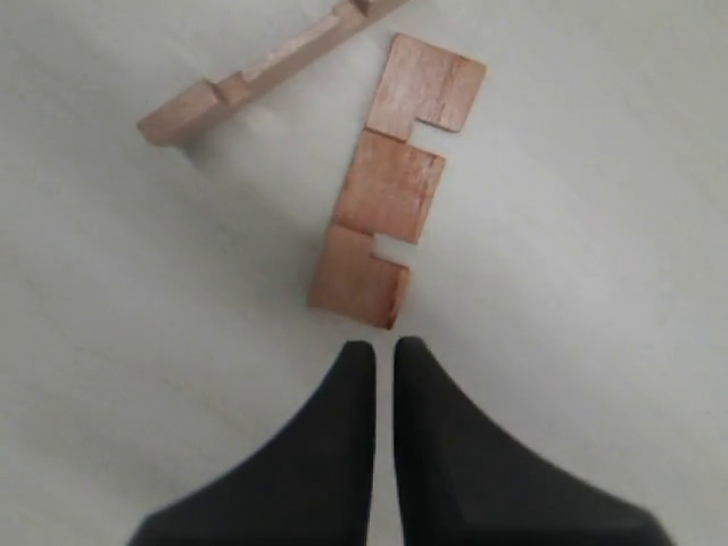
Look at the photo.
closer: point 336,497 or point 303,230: Point 336,497
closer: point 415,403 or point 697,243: Point 415,403
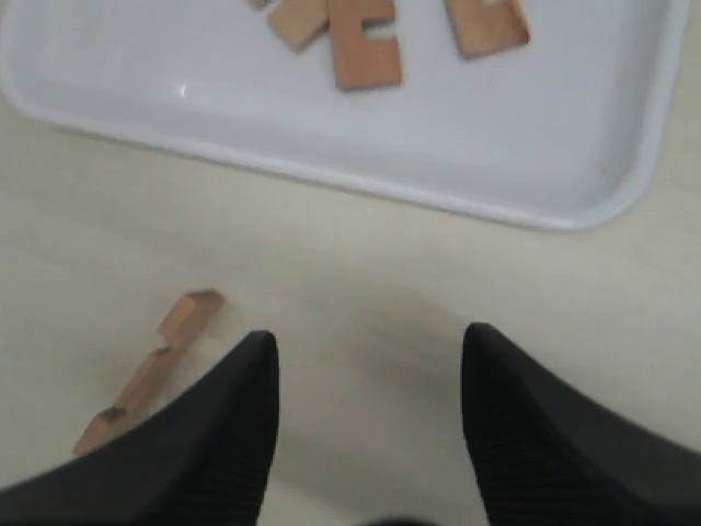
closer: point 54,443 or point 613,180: Point 613,180
